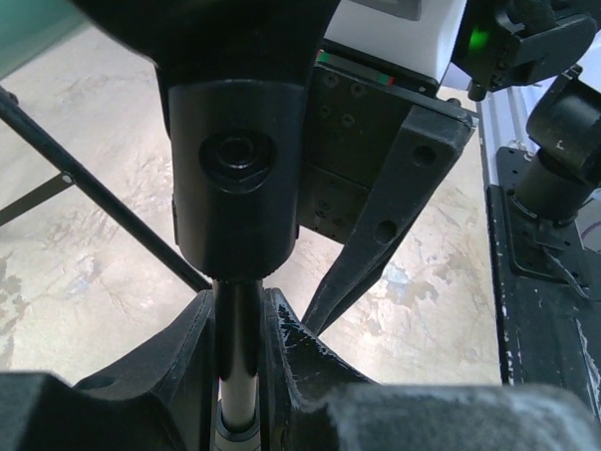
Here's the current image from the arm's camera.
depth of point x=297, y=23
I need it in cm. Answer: 6.4 centimetres
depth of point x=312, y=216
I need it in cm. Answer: 21.9 centimetres
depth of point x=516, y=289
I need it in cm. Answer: 41.0 centimetres
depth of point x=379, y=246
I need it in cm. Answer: 16.9 centimetres
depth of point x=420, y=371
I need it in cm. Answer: 34.5 centimetres
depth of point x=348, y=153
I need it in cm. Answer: 17.7 centimetres
